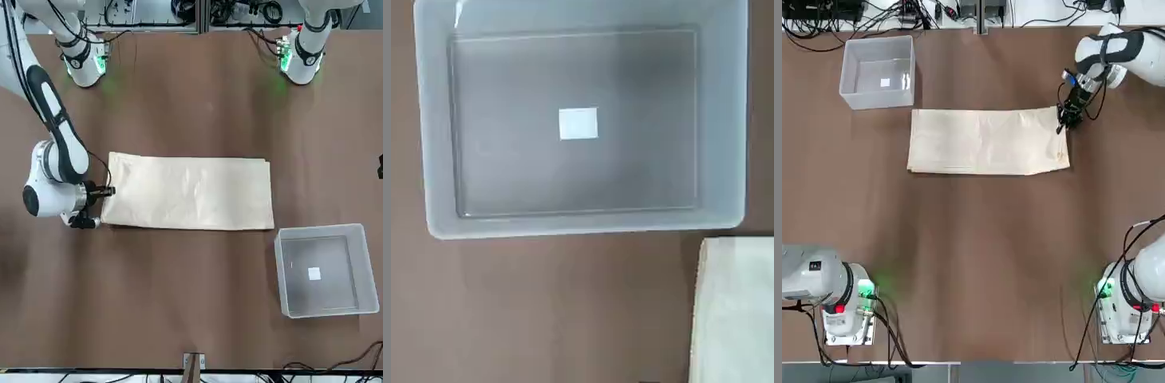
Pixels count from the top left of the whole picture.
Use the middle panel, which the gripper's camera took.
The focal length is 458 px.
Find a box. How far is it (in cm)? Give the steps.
Position in the image: (436, 117)
Endpoints: (420, 116), (746, 102)
Apparent span = sqrt((746 - 420)**2 + (116 - 102)**2) = 326 px
Real span ~ 32.6 cm
Distance = focal length * real span / apparent span = 458 * 32.6 / 326 = 45.8 cm
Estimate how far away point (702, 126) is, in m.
0.54
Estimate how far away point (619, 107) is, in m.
0.55
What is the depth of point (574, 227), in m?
0.47
